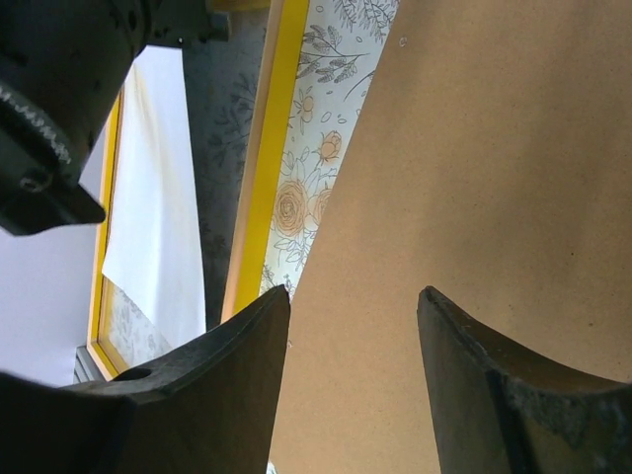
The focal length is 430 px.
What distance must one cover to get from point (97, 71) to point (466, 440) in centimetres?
13.5

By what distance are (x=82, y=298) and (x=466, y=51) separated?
0.667m

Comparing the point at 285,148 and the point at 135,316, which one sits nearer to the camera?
the point at 285,148

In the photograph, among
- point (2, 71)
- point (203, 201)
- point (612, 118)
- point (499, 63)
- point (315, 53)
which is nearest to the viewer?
point (2, 71)

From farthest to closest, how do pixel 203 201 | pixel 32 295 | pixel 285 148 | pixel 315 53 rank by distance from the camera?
pixel 32 295
pixel 203 201
pixel 285 148
pixel 315 53

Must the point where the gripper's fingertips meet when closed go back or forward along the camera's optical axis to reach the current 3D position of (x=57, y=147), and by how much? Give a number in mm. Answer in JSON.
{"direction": "back", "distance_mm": 28}

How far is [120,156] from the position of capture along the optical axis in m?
0.548

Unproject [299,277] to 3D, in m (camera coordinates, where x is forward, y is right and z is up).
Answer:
(0.293, -0.010, -0.028)

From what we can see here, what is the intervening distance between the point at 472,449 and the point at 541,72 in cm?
15.8

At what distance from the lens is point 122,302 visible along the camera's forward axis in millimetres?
552

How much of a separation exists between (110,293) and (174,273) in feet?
0.651

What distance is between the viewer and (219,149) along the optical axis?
37.3 cm

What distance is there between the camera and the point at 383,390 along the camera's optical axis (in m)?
0.233

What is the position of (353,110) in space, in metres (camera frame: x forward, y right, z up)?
(0.258, 0.023, 0.077)

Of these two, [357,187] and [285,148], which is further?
[285,148]

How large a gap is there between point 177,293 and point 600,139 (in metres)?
0.384

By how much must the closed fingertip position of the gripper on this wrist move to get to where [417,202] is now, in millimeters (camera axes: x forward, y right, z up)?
(70, 40, 38)

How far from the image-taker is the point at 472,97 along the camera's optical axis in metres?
0.195

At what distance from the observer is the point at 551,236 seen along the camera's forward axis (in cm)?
16.7

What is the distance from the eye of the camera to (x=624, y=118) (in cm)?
14.8

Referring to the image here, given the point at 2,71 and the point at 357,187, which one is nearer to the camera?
the point at 2,71

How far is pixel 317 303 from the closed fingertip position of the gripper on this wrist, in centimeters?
12.9

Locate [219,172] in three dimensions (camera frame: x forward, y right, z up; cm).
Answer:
(37.3, -8.1, 5.5)

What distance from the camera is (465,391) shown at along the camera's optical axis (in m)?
0.082

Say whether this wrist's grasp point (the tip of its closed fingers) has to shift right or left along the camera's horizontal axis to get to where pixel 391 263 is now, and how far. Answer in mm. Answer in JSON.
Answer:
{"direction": "right", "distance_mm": 28}

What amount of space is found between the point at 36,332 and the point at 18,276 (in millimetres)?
95

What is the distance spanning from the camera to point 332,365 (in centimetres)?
26.3
